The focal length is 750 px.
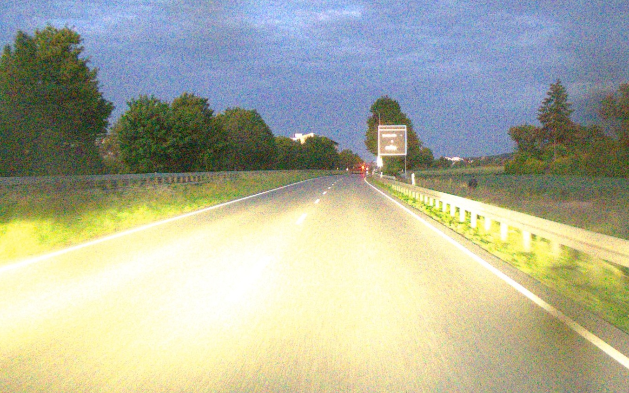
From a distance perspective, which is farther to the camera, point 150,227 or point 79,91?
point 79,91

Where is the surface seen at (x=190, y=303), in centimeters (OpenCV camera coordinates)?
(-137, 113, 852)

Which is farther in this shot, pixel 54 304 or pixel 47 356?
pixel 54 304

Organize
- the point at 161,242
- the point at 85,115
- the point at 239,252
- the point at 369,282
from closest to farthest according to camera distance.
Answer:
1. the point at 369,282
2. the point at 239,252
3. the point at 161,242
4. the point at 85,115

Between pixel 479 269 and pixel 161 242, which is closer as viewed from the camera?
pixel 479 269

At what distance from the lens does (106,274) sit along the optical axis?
10848 mm

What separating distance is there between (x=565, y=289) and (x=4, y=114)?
41.6m

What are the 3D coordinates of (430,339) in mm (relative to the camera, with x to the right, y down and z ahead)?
(1040, 1217, 6705)

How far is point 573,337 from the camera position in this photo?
6.79 m

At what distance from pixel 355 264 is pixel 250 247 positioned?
117 inches

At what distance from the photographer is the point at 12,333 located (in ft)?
23.2

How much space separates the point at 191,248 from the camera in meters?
14.0

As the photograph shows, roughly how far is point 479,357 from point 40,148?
1960 inches

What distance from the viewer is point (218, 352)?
250 inches

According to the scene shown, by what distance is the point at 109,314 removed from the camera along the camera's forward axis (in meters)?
7.94

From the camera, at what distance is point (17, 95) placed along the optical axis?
4697 cm

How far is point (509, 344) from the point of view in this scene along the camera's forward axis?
6.47 metres

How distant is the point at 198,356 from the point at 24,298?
11.3 ft

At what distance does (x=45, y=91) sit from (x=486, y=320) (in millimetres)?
45788

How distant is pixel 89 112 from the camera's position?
56.7 metres

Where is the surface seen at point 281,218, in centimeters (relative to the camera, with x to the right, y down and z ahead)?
(-95, 62, 2206)

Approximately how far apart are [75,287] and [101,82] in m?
47.5

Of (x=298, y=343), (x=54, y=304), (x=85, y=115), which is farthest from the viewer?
(x=85, y=115)
